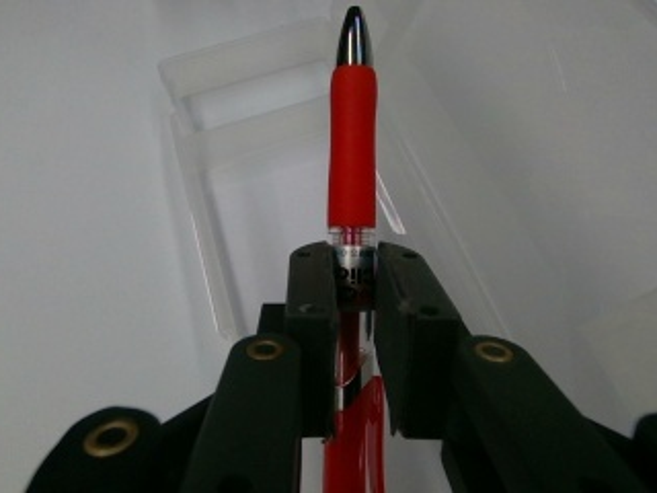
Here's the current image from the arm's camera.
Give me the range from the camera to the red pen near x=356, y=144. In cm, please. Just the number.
9
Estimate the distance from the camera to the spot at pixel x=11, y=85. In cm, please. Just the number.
20
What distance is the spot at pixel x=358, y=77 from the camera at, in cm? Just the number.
10
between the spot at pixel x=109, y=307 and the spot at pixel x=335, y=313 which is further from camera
spot at pixel x=109, y=307
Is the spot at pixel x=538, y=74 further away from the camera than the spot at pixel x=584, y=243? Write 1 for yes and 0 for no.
1
